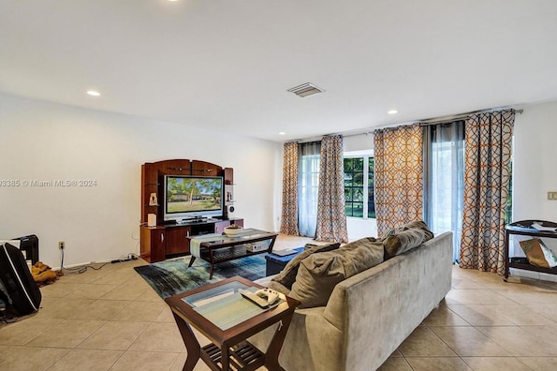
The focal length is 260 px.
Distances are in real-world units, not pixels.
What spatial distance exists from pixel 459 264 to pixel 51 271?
563 cm

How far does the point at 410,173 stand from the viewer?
4.44 metres

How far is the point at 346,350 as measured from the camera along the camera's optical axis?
135 cm

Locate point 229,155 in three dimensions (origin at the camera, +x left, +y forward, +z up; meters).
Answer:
(1.07, 5.65, 0.67)

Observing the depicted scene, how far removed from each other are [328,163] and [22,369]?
16.6ft

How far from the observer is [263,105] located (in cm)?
358

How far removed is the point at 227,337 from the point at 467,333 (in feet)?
7.15

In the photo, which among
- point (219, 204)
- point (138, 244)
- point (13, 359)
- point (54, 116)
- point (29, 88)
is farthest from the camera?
point (219, 204)

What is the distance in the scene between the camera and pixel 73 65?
239cm

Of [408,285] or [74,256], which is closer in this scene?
[408,285]

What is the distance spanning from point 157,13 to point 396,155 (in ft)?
13.6

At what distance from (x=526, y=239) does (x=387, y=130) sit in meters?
2.52

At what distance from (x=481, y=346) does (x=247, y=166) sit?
490 centimetres

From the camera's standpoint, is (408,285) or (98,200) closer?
(408,285)

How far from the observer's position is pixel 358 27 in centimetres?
182

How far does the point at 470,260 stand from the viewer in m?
3.85

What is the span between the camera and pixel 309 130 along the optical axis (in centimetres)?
518

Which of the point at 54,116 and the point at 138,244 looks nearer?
the point at 54,116

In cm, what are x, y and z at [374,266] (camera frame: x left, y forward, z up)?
(-63, 171, -53)

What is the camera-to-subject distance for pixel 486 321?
7.86 ft

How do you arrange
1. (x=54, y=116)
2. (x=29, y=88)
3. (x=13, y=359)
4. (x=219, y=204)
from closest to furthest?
(x=13, y=359) → (x=29, y=88) → (x=54, y=116) → (x=219, y=204)

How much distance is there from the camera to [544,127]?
3.43 meters

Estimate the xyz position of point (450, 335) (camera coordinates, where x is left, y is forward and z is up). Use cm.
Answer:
(-143, 217, -125)
